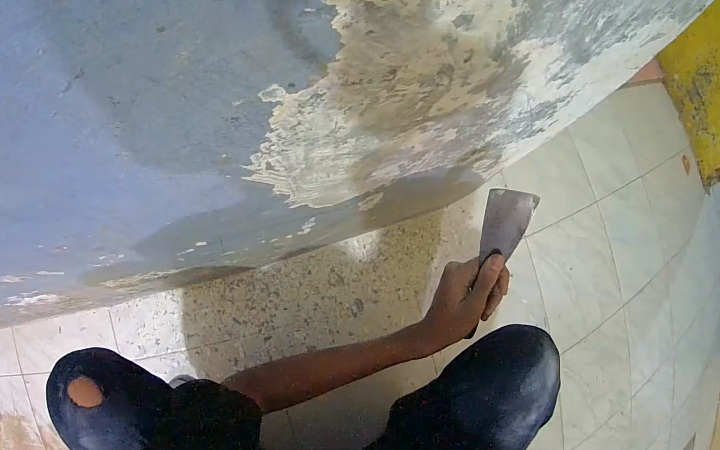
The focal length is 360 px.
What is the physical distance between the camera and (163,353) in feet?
1.964

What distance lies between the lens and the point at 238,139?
166 mm

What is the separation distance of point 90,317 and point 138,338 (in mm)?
126

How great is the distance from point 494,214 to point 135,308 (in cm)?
66.1

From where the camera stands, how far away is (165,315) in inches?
24.11

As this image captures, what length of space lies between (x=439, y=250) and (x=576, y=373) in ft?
1.746

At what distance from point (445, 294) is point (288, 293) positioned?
37.7 centimetres

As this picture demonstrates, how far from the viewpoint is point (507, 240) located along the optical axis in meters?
0.334

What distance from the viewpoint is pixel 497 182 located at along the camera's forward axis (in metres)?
0.819

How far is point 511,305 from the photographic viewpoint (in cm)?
76.6

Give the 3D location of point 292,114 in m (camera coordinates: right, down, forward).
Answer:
(-0.031, -0.052, 0.162)

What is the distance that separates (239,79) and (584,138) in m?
1.109

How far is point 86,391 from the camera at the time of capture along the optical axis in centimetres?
21.7

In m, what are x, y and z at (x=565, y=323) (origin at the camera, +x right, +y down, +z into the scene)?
(0.531, 0.248, 0.779)

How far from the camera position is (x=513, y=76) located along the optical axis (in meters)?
0.199

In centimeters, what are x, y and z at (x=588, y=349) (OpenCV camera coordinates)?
(63.7, 33.4, 78.8)

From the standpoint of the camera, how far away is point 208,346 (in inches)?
24.32
